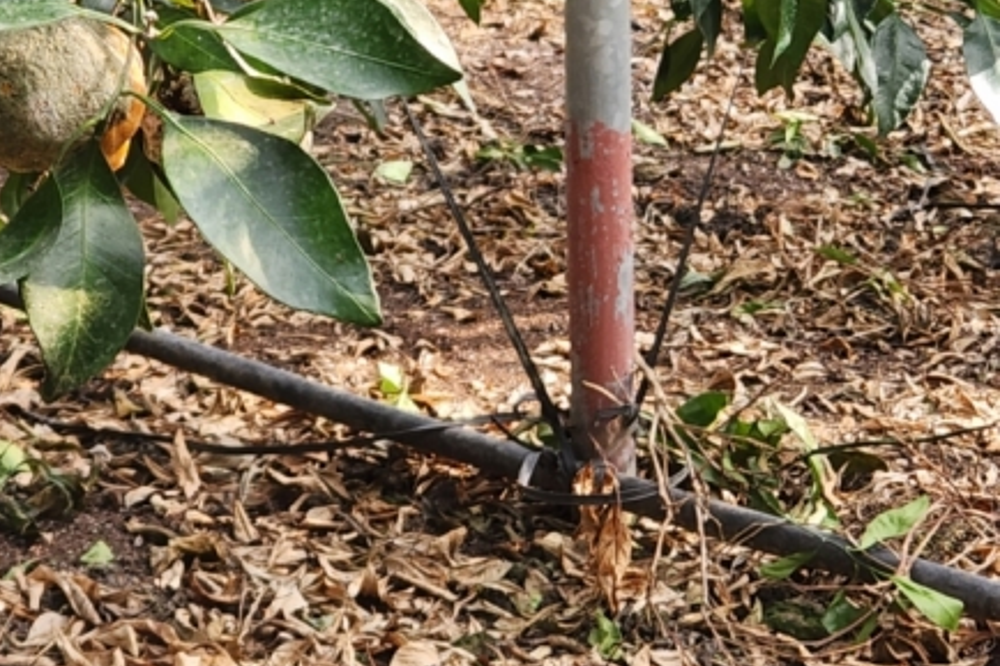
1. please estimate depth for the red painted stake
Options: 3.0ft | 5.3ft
5.3ft
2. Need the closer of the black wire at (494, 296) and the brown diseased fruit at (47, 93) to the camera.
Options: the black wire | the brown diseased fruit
the brown diseased fruit
